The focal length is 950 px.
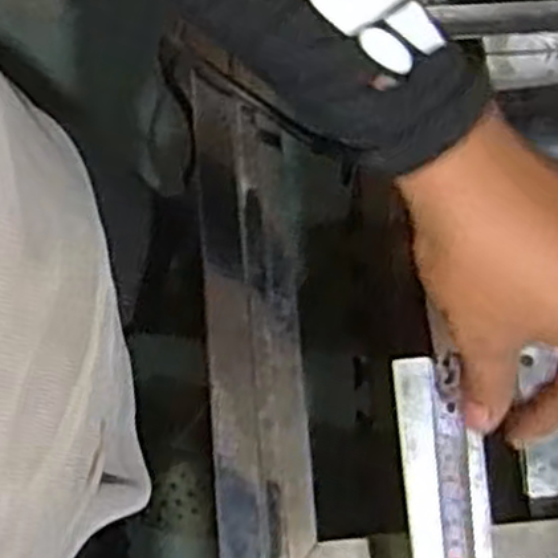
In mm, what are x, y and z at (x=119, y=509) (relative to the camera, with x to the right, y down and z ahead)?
(-92, 133, 556)

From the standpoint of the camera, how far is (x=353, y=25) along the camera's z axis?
0.332m

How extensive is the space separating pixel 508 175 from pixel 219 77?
0.271 meters

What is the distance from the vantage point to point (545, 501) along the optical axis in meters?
0.582

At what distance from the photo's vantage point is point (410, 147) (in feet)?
1.125

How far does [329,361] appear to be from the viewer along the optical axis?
1408 mm

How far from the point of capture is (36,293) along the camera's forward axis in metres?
0.312

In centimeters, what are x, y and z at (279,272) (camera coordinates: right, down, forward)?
(0.0, -0.4, 59.1)

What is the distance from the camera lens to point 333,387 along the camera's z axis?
4.604 feet

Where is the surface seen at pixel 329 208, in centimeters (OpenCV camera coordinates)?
(7.6, -10.6, 142.6)

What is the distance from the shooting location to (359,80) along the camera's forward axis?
0.338 meters

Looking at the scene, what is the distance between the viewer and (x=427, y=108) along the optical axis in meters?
0.339

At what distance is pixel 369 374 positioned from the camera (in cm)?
139.8

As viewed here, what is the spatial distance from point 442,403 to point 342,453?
94.1cm
